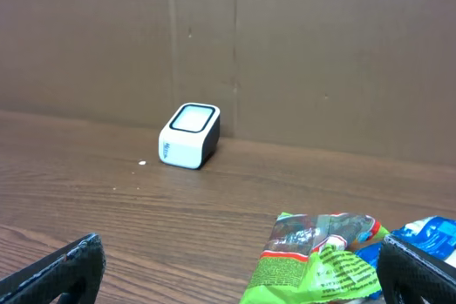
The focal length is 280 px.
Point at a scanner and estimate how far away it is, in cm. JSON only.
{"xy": [189, 136], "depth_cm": 50.6}
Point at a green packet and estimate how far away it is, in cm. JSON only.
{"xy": [329, 260], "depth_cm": 24.5}
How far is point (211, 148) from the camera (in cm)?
56.1
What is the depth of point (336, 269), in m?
0.239
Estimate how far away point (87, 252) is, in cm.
8.6
